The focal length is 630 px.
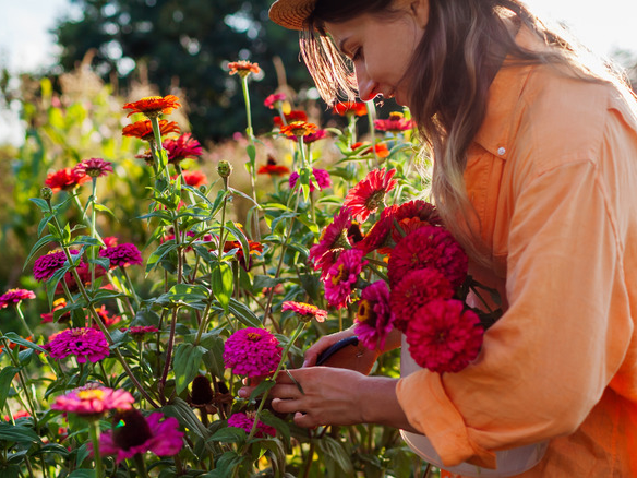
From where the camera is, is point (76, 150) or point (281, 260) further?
point (76, 150)

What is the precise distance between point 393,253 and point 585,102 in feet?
1.02

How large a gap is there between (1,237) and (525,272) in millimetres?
4978

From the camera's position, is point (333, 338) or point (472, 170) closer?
point (472, 170)

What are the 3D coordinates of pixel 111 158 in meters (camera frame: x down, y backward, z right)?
(-0.56, -4.38, -1.45)

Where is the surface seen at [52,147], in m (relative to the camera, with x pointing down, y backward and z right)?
(-0.72, -4.91, -2.10)

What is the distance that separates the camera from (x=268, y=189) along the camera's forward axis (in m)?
4.69

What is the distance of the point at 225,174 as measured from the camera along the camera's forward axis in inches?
45.8

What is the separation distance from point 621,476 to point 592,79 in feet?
1.91

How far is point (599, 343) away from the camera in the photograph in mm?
724

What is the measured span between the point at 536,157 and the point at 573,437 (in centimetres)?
45

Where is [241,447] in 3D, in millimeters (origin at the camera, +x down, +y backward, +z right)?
(372, -1117, -137)

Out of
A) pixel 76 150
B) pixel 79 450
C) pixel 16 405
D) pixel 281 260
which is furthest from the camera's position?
pixel 76 150

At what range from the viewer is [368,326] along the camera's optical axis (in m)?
0.88

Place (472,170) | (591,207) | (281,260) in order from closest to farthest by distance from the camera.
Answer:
(591,207), (472,170), (281,260)

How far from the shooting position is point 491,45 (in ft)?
3.01

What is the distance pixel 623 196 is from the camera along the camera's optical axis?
78 centimetres

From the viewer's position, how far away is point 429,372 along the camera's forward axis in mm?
819

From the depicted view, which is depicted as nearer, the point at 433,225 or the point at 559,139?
the point at 559,139

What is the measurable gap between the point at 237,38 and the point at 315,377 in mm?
16120

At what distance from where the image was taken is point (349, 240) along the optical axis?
128 cm

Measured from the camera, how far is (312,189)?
58.7 inches

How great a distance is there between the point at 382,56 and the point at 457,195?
231 millimetres
